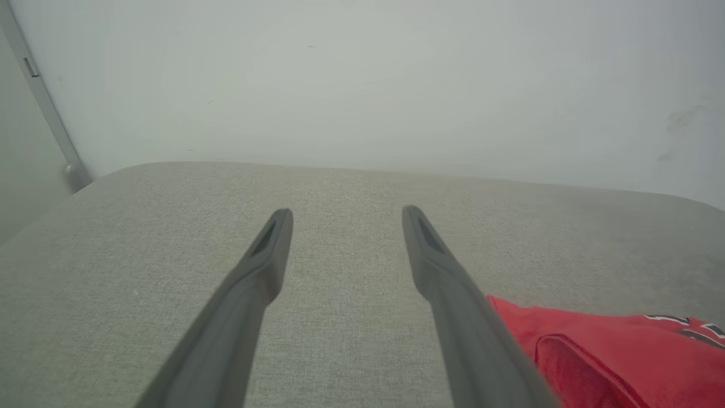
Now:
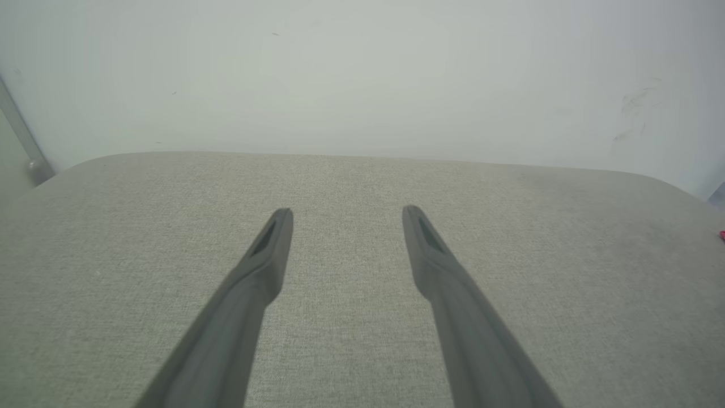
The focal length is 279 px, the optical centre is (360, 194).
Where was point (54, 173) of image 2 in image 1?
[91, 179]
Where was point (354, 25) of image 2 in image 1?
[391, 39]
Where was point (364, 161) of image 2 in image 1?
[398, 177]
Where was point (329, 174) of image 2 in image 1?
[363, 191]
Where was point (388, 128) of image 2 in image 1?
[420, 143]
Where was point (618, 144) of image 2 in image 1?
[662, 164]
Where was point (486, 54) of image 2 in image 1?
[525, 68]
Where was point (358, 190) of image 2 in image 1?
[394, 211]
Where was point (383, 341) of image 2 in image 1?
[433, 387]
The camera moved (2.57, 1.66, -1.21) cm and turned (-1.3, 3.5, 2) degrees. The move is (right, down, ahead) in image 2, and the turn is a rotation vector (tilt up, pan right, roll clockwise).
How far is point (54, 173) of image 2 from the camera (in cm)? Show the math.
Match in image 1: (91, 179)
Lens distortion: too large to triangulate
Depth ≈ 64.4 cm
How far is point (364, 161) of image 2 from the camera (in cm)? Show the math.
Match in image 1: (398, 177)
Lens distortion: small
With the camera's turn undone = (398, 177) rotated by (1.3, -3.5, -2) degrees = (380, 170)
Disparity in x = 380 - 364 = 16 px
Pixels from centre = 380 - 360 = 20 px
Depth = (focal length × move right - pixels from centre × move ahead) / disparity = (279 × 2.57 - 20 × (-1.21)) / 16 = (717.03 - (-24.2)) / 16 = 741.23 / 16 = 46.3 cm
